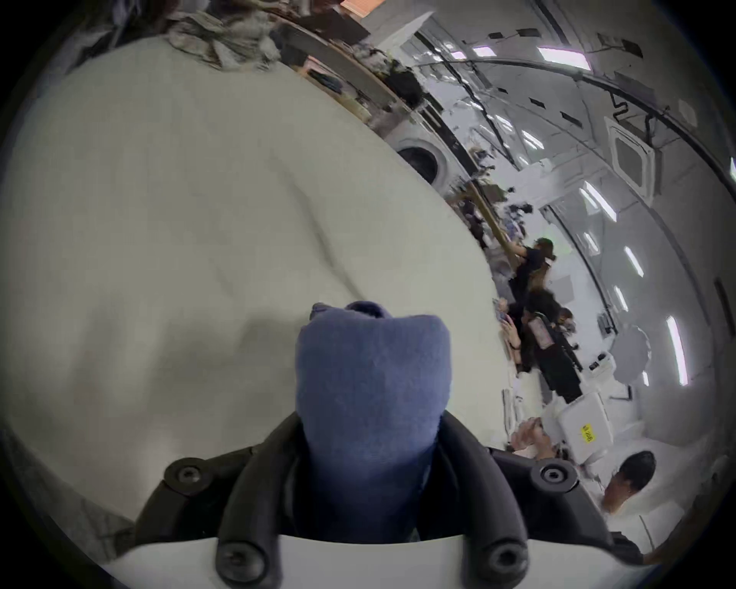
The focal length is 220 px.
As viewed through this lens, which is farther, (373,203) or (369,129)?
(369,129)

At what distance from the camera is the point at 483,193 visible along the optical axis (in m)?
1.389

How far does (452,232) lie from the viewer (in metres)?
0.888

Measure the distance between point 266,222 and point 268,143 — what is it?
0.570 feet

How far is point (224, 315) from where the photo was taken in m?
0.168

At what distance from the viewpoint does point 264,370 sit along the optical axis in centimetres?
17.8

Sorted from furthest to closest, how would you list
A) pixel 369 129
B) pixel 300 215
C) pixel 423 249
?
pixel 369 129, pixel 423 249, pixel 300 215

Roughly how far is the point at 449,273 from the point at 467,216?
4752 millimetres

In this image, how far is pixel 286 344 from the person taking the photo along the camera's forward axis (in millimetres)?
203

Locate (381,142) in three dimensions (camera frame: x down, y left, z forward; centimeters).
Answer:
(-63.4, -5.4, 76.3)

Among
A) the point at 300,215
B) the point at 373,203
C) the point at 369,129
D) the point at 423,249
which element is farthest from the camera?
the point at 369,129

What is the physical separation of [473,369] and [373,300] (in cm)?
37.8

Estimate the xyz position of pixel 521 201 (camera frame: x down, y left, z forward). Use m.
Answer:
(-2.734, -4.491, 4.989)

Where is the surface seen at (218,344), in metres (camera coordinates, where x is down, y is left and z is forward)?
(0.042, 0.129, 0.157)

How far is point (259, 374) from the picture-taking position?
17.3cm

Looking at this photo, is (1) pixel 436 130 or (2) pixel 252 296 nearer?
(2) pixel 252 296

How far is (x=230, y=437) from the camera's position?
0.433 feet

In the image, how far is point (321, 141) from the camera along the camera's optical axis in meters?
0.399

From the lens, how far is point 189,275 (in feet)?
0.503

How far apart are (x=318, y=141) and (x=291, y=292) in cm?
36.5

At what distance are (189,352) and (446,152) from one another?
1500 millimetres

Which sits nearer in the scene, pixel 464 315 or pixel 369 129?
pixel 464 315

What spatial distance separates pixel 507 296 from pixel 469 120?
7337mm
